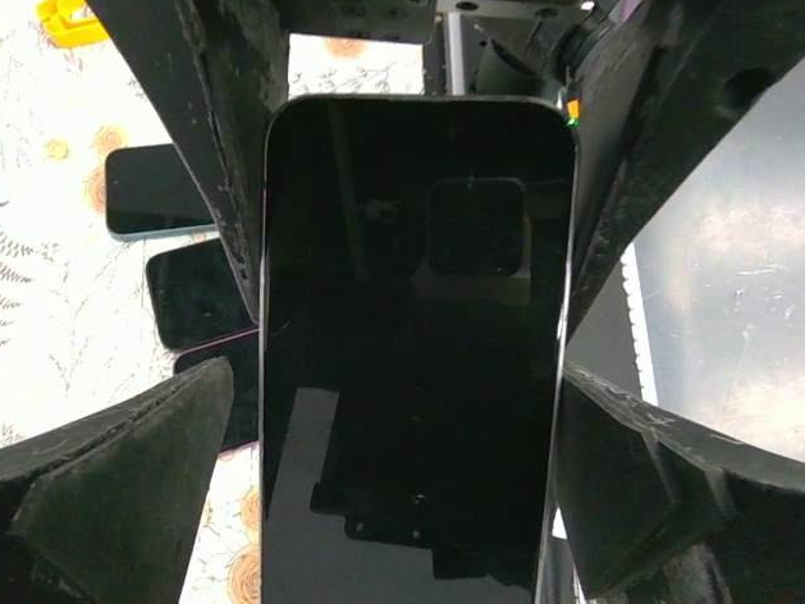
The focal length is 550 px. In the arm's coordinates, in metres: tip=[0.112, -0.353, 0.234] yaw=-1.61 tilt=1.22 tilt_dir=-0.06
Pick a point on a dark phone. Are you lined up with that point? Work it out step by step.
Dark phone: pixel (239, 438)
Where the gripper would land if it went straight down: (379, 371)
Error right in the image ≈ -0.081 m
Error up in the image ≈ 0.005 m (measured in the arm's xy plane; from this camera angle, the point appears below the landing spot)
Image right, in the arm's axes = (cos(yaw), sin(yaw)) = (cos(-1.61), sin(-1.61)) = (-0.039, -0.999)
Image up, in the arm's axes = (-sin(yaw), cos(yaw)) = (0.999, -0.039)
Move = error right × image right + error up × image up = -0.081 × (-0.039, -0.999) + 0.005 × (0.999, -0.039) = (0.008, 0.081) m
Goal = tip + move = (0.112, -0.353) + (0.008, 0.081) = (0.120, -0.272) m
Distance to move = √(0.008² + 0.081²) = 0.081 m
Lined up (within 0.02 m)? 0.081 ≥ 0.02, so no
